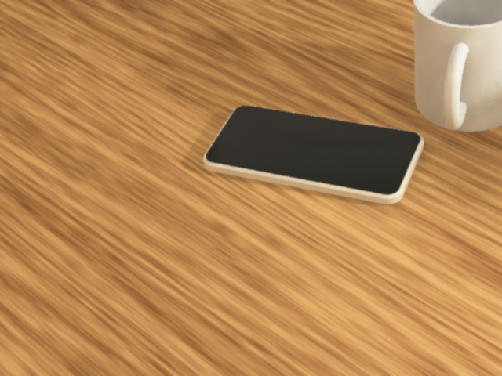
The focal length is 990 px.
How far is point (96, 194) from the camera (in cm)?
68.6
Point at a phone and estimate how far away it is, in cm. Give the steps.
Pixel: (316, 153)
Edge pixels: (218, 133), (413, 170)
Span in the image = sqrt((413 - 218)**2 + (170 - 133)**2) = 198 px
True span ~ 14.3 cm
Depth = focal length * true span / span in the image = 990 * 14.3 / 198 = 71.5 cm
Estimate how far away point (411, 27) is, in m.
0.787
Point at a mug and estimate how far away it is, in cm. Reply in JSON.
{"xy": [460, 59], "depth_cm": 62.5}
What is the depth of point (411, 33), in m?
0.781
